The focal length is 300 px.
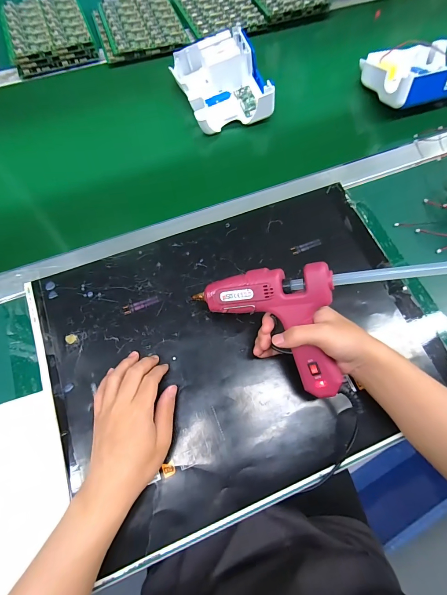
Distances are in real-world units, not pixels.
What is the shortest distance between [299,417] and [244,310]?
0.147 m

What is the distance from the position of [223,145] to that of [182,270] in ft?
0.920

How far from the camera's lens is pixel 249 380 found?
0.374m

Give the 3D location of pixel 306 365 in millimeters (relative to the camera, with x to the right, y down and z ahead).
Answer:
(93, 76, 329)

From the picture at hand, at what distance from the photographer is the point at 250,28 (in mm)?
616

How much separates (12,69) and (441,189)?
0.812m

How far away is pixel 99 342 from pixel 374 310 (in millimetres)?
374

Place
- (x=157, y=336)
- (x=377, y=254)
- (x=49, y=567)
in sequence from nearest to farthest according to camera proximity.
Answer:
1. (x=49, y=567)
2. (x=157, y=336)
3. (x=377, y=254)

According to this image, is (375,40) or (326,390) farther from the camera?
(375,40)

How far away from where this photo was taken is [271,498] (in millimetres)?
330

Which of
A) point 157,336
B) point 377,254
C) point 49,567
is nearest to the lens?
point 49,567

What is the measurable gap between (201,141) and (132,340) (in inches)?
14.84

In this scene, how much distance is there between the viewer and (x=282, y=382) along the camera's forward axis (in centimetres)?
37.2

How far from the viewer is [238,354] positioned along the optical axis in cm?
38.5

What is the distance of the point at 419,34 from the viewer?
1.059 meters

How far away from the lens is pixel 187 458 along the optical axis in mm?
340

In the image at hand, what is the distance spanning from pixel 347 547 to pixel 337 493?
4.15 inches

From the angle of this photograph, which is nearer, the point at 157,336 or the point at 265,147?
the point at 157,336

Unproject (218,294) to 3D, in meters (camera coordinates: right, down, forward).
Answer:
(-0.005, -0.003, 0.352)

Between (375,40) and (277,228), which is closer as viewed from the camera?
(277,228)

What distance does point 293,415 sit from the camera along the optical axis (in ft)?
1.177

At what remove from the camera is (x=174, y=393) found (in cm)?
34.0

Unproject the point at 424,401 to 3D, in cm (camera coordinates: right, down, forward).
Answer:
(20.8, 10.8, 30.6)
